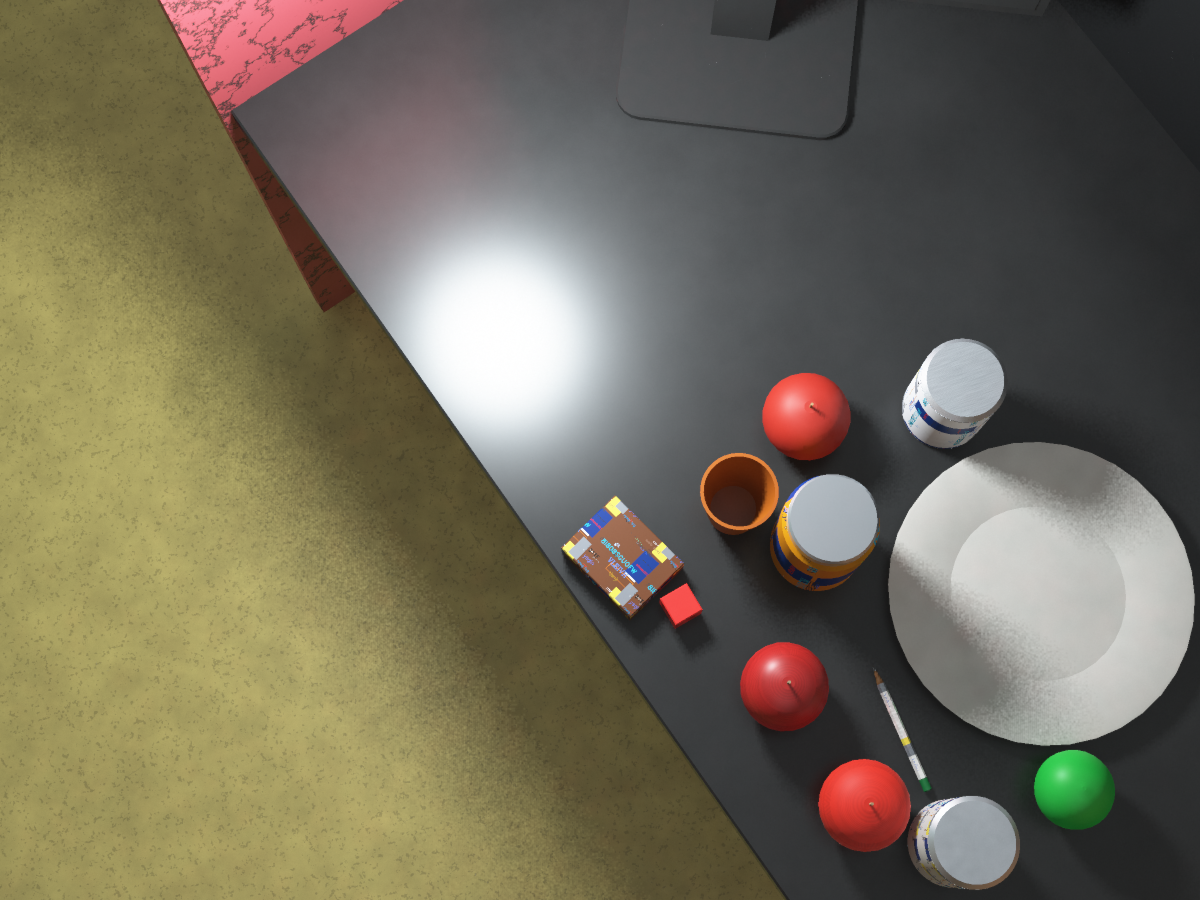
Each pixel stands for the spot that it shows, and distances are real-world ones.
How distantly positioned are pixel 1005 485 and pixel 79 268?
1292mm

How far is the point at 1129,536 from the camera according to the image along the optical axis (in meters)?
1.60

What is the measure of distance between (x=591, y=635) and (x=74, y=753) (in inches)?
25.49

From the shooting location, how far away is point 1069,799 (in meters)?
1.50

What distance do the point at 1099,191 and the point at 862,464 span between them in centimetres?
34.8

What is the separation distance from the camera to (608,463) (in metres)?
1.63

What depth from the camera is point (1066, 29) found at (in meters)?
1.72

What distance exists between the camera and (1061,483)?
1.61 metres

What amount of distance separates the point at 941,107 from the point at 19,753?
4.394 feet

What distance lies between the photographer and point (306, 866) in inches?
85.31

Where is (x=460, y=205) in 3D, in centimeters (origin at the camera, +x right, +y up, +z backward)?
(-13.0, 22.8, -168.1)

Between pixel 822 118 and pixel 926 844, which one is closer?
pixel 926 844

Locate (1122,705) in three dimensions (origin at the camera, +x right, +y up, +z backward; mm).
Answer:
(454, -222, -1564)

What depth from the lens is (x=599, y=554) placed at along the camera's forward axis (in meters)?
1.58

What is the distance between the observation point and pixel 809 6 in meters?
1.71

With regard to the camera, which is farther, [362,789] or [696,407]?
[362,789]

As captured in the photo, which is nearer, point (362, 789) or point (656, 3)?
point (656, 3)
